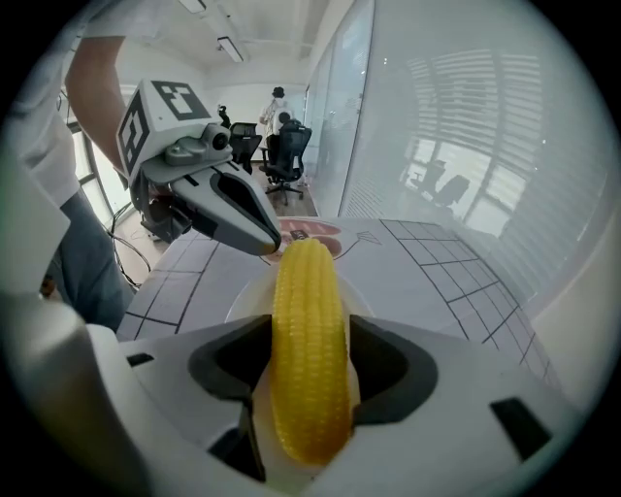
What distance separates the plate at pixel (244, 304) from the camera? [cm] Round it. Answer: 12 centimeters
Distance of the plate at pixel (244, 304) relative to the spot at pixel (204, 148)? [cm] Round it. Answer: 15 centimeters
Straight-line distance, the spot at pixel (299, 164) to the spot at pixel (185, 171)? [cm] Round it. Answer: 199 centimeters
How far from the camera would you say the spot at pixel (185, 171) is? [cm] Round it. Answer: 9 centimeters
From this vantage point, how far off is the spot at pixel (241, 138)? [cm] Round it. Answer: 116 centimeters
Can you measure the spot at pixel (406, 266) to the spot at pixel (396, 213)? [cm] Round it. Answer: 43 centimeters
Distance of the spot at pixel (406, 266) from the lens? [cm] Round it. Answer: 19 centimeters
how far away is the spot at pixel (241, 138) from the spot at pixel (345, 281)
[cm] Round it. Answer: 165 centimeters
